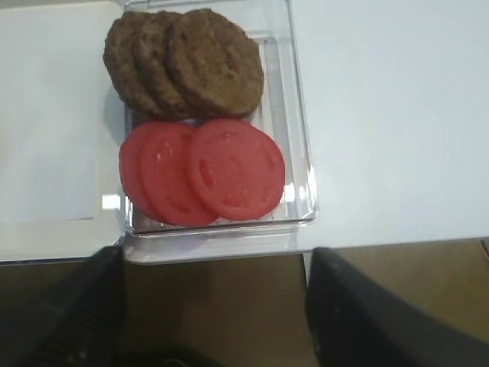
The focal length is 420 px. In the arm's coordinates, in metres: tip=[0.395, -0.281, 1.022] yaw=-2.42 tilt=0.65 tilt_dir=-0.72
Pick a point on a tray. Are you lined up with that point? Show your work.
Tray: pixel (264, 19)
Spot straight below the gripper: (250, 301)
Error right in the image ≈ 0.025 m
Error up in the image ≈ 0.243 m
Image right, in the arm's axes = (cos(yaw), sin(yaw)) = (cos(-2.42), sin(-2.42)) = (-0.751, -0.661)
Image up, in the arm's axes = (-sin(yaw), cos(yaw)) = (0.661, -0.751)
Move = error right * image right + error up * image up = 0.025 * (-0.751, -0.661) + 0.243 * (0.661, -0.751) = (0.142, -0.199) m
New position = tip + move = (0.395, -0.281) + (0.142, -0.199) = (0.537, -0.480) m
Distance to move = sqrt(0.142^2 + (-0.199)^2) = 0.244 m
Lined up (within 0.02 m)? 0.244 >= 0.02, so no
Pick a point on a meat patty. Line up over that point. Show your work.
Meat patty: pixel (212, 59)
Spot straight below the gripper: (250, 301)
Error right in the image ≈ -0.017 m
Error up in the image ≈ 0.172 m
Image right, in the arm's axes = (cos(yaw), sin(yaw)) = (cos(-2.42), sin(-2.42)) = (-0.751, -0.661)
Image up, in the arm's axes = (-sin(yaw), cos(yaw)) = (0.661, -0.751)
Move = error right * image right + error up * image up = -0.017 * (-0.751, -0.661) + 0.172 * (0.661, -0.751) = (0.126, -0.118) m
New position = tip + move = (0.395, -0.281) + (0.126, -0.118) = (0.521, -0.399) m
Distance to move = sqrt(0.126^2 + (-0.118)^2) = 0.173 m
Already lined up (within 0.02 m)? 0.173 >= 0.02, so no
